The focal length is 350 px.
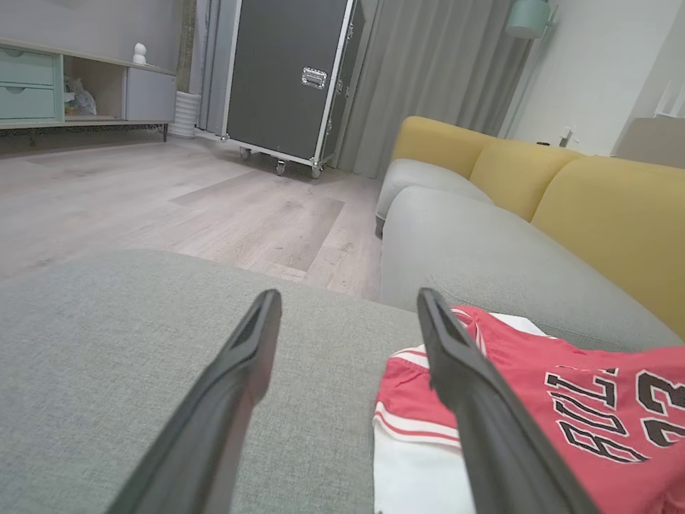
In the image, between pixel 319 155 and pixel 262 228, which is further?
pixel 319 155

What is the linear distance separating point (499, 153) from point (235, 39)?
1.83 metres

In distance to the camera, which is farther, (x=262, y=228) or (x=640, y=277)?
(x=262, y=228)

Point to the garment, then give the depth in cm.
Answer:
(532, 350), 36.5 cm

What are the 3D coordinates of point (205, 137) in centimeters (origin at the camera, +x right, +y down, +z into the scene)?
(-123.0, -107.9, 320.8)

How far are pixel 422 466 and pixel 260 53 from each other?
2.63 metres

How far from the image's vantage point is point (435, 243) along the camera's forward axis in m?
0.80

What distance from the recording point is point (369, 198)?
2643mm

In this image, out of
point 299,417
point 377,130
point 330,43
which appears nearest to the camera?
point 299,417

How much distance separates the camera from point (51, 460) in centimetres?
16.4

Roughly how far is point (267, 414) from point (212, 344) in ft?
0.26

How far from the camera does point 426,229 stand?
2.956 feet

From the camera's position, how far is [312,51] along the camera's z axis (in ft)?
7.49

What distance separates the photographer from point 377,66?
326.5 cm

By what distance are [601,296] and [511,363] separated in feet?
1.72

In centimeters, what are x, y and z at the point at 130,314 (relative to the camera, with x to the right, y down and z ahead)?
(-17.2, 4.7, 28.2)

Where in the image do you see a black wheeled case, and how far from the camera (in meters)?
(289, 71), 2.337 meters

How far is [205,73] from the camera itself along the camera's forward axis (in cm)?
335.1

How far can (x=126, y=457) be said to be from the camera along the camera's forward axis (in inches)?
6.84
